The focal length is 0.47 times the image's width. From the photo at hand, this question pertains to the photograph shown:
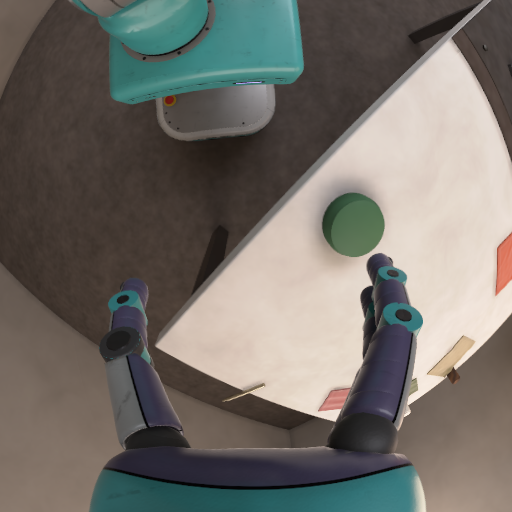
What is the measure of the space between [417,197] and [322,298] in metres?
0.279

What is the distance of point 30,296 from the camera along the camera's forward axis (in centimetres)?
131.4

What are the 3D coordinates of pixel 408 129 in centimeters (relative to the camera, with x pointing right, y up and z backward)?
(26.9, 22.3, -32.5)

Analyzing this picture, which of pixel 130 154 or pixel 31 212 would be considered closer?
pixel 130 154

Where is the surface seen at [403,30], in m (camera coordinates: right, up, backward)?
(0.787, 1.204, -0.699)

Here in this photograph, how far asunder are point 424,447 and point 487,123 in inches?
82.44

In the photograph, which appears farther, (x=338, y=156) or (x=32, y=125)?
(x=32, y=125)

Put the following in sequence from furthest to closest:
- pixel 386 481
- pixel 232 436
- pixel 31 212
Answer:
pixel 232 436 → pixel 31 212 → pixel 386 481

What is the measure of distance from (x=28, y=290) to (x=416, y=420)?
3.328 m

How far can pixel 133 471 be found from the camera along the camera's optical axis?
0.091ft

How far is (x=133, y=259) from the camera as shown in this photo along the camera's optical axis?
124.2 cm

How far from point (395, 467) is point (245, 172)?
1128 millimetres

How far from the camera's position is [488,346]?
1.178 metres

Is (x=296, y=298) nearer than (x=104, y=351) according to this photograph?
No

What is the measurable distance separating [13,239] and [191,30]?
1.946m

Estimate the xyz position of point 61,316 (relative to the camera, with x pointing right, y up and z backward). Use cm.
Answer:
(-154.5, -48.0, -143.5)

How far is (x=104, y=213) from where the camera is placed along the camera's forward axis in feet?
3.654

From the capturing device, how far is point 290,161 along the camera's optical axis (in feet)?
3.448

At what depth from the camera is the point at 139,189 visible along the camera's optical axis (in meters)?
1.074

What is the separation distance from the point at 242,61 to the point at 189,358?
609 mm

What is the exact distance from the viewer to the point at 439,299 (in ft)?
1.639

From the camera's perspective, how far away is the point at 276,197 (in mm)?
1127

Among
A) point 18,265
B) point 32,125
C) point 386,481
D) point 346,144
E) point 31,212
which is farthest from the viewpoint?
point 18,265
